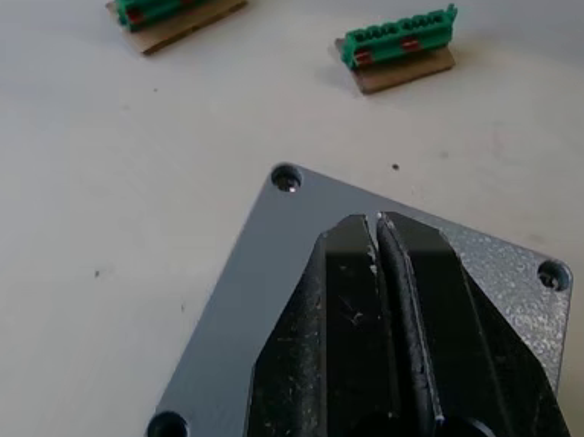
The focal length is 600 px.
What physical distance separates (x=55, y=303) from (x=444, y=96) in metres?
0.161

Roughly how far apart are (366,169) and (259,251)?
0.294ft

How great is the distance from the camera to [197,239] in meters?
0.198

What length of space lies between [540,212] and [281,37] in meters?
0.124

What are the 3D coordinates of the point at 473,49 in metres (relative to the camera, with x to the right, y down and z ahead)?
(0.078, -0.072, 0.250)

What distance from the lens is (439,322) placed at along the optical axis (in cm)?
6.7

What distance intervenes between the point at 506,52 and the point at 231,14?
11.9 centimetres

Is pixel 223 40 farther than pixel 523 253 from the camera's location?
Yes

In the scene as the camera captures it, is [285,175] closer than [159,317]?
Yes

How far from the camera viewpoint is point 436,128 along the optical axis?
22.9cm

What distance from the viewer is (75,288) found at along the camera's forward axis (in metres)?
0.186

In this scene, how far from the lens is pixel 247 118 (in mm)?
225

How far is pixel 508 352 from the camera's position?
0.220 feet

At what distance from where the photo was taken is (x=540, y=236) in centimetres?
20.8

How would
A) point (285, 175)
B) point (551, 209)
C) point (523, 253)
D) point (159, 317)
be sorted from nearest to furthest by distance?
1. point (523, 253)
2. point (285, 175)
3. point (159, 317)
4. point (551, 209)

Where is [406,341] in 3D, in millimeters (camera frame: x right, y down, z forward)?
(13, 14, 68)

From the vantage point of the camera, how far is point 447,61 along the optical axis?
0.242 meters

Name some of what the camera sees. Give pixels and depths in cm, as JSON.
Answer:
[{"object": "lid", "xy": [238, 331], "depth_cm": 13.0}]
